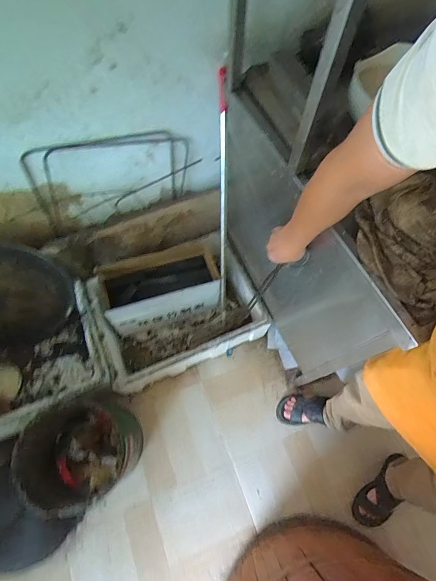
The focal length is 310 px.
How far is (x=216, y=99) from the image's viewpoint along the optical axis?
0.973 metres

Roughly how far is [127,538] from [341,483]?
77.2 cm

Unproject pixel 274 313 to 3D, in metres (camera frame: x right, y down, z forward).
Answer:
(0.210, 0.085, 1.135)

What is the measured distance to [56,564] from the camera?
1039mm

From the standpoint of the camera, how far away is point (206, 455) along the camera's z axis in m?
1.141

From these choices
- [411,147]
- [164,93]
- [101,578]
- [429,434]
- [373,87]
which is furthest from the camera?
[101,578]

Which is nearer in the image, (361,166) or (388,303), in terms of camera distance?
(361,166)

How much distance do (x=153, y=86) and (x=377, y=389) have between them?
90.1 cm

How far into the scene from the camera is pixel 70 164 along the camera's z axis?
0.876m

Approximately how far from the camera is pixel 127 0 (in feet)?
1.650

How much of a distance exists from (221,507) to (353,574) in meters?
0.547

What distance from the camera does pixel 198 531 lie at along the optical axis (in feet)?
3.494

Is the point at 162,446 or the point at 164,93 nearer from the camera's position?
the point at 164,93

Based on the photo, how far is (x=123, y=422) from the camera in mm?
1170

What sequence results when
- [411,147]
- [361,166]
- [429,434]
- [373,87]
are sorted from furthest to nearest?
1. [373,87]
2. [429,434]
3. [361,166]
4. [411,147]

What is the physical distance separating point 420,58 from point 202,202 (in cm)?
98.0

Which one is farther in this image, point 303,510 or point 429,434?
point 303,510

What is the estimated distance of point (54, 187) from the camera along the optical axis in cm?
92.9

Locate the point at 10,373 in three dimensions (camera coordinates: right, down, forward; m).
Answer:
(-0.835, 0.336, 1.241)

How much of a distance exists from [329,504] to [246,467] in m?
0.312

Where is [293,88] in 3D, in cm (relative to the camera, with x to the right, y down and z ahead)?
(19.5, -52.1, 79.3)

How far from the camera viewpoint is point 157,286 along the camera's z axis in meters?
1.210

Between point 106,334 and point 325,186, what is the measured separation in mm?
948
